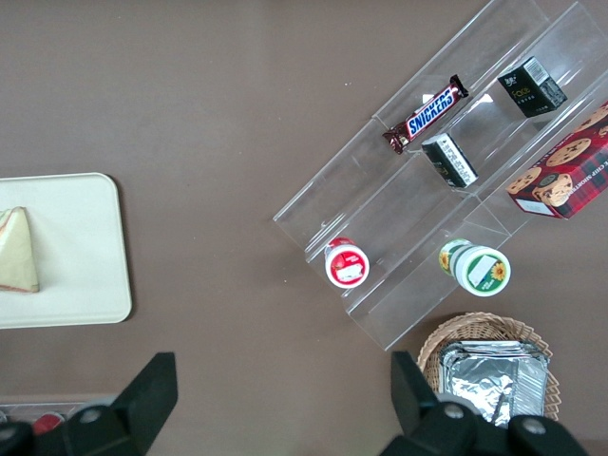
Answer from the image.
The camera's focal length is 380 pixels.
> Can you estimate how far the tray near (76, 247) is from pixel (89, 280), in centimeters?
6.0
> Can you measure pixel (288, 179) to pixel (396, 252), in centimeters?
21.6
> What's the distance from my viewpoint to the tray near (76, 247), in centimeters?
63.4
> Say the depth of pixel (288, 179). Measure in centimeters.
61.3
